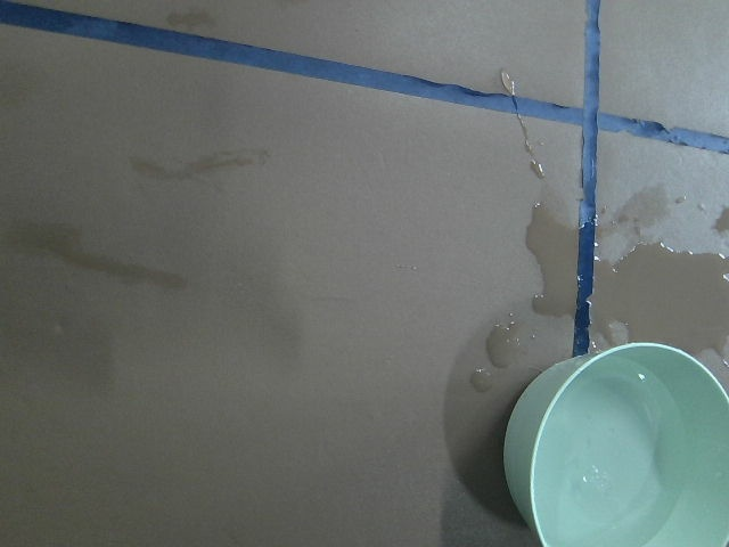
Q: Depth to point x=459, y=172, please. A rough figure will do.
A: 28 centimeters
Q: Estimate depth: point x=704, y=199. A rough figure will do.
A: 32 centimeters
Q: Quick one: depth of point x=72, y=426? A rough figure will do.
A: 22 centimeters
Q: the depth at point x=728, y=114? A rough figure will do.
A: 32 centimeters
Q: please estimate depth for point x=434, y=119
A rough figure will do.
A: 27 centimeters
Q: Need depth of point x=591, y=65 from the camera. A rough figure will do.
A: 30 centimeters
